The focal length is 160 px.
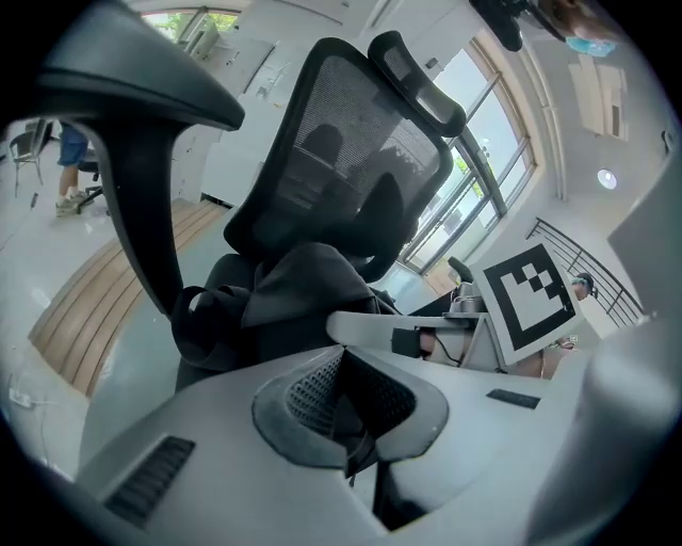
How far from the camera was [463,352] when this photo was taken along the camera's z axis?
97 millimetres

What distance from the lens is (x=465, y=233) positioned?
2.995 meters

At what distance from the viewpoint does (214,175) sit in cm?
114.4

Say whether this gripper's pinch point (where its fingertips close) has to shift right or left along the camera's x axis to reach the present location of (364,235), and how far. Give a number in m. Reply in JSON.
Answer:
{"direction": "right", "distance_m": 0.053}

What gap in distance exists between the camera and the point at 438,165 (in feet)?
1.329

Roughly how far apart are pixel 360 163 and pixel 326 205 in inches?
5.00

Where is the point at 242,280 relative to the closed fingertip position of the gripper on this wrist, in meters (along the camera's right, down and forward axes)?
(-0.200, -0.031, 0.170)

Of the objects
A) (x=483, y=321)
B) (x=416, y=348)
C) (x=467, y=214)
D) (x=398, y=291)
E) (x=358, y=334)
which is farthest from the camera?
(x=467, y=214)

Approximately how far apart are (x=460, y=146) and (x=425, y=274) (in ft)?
8.670

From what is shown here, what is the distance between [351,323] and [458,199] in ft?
11.468

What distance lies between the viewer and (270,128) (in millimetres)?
1028

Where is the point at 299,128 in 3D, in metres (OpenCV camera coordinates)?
(-0.084, -0.279, 0.253)

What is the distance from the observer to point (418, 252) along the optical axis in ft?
10.189

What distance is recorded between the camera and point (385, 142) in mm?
326

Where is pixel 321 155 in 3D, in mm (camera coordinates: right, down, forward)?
(-45, -241, 297)

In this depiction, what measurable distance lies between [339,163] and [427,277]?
3.571 metres

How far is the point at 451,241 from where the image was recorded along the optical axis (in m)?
3.055

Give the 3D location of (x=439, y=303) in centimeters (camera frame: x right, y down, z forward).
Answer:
(26.8, 9.5, 40.2)

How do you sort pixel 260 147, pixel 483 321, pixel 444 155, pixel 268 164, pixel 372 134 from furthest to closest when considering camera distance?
pixel 260 147, pixel 444 155, pixel 372 134, pixel 268 164, pixel 483 321

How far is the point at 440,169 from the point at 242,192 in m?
1.596

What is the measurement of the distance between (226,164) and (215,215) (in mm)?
481

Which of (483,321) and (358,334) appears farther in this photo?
(358,334)

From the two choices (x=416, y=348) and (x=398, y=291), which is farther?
(x=398, y=291)

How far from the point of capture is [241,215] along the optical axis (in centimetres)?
28.4

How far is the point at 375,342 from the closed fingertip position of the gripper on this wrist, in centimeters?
3.2

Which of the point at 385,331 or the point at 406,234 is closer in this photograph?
the point at 385,331

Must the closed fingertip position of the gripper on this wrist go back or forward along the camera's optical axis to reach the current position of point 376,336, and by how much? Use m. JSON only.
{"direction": "forward", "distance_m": 0.023}
